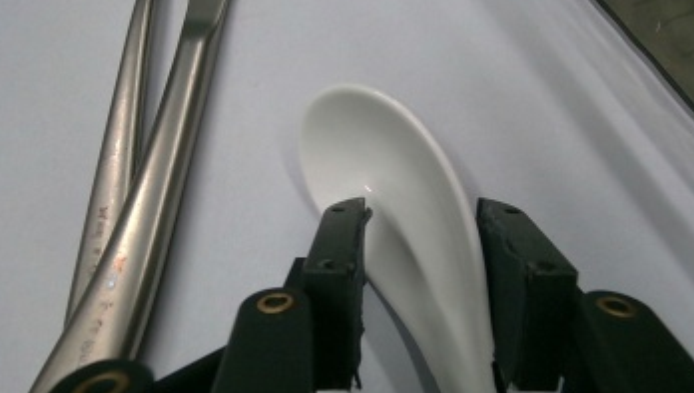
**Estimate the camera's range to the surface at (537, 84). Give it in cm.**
Depth: 12.1 cm.

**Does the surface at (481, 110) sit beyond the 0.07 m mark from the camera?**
yep

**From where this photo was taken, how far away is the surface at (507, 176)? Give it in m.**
Roughly 0.113 m.

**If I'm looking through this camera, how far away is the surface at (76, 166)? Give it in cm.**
Somewhere near 12.9 cm.

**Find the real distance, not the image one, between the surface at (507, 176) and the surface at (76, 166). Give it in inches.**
Close to 4.8 in.

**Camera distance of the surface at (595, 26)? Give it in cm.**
It's roughly 12.6 cm from the lens.

